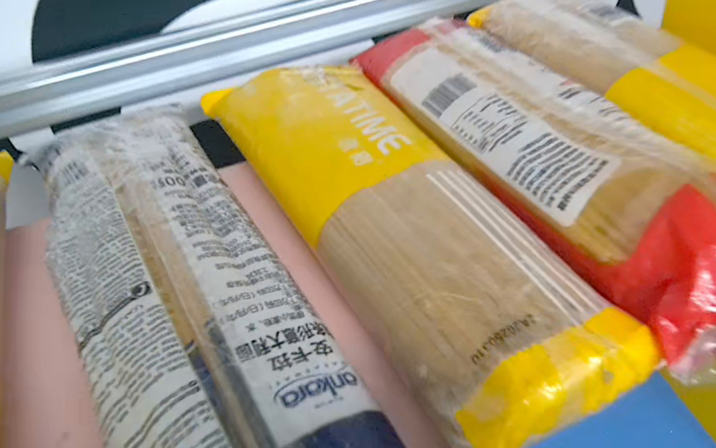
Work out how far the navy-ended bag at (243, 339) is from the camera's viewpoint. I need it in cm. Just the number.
19.9
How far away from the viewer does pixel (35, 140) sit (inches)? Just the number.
19.2
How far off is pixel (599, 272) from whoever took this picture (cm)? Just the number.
20.2
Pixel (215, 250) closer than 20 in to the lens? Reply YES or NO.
YES
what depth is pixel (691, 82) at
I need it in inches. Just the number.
10.6
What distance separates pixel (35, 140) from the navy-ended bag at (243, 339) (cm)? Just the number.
36.5
